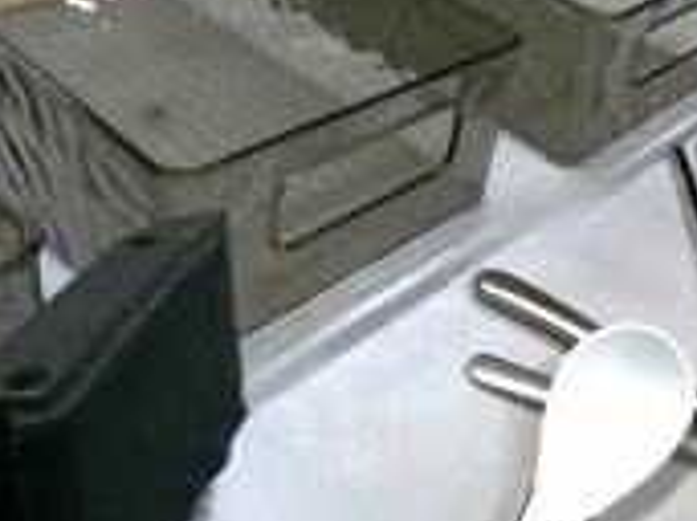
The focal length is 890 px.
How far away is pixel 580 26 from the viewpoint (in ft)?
1.16

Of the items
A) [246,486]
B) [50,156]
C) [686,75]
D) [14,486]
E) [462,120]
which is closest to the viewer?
[14,486]

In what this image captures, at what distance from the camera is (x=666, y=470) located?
268 mm

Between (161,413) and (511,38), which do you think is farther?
(511,38)

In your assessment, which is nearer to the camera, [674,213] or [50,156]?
[50,156]

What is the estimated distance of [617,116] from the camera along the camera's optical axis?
0.39 metres

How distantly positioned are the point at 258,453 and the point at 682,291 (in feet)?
0.57

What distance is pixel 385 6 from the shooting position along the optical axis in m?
0.37

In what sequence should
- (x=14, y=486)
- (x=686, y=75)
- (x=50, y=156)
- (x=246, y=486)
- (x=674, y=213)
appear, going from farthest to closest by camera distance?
(x=686, y=75) → (x=674, y=213) → (x=50, y=156) → (x=246, y=486) → (x=14, y=486)

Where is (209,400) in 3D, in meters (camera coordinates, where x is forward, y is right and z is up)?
(0.093, -0.013, -0.014)

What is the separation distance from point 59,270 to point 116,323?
253 millimetres

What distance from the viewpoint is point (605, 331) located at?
28.1 centimetres

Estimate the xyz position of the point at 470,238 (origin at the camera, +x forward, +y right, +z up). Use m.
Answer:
(0.349, 0.049, 0.009)

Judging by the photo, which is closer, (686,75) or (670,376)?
(670,376)

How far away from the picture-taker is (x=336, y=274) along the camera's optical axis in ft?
1.04

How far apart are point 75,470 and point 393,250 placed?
0.27 metres

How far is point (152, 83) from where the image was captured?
1.362ft

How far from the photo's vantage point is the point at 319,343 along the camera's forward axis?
0.30 meters

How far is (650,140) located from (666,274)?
103 mm

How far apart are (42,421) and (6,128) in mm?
265

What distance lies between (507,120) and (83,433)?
356 mm

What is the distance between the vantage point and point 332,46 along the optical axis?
406mm

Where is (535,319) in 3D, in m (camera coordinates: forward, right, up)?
(0.311, 0.067, -0.021)
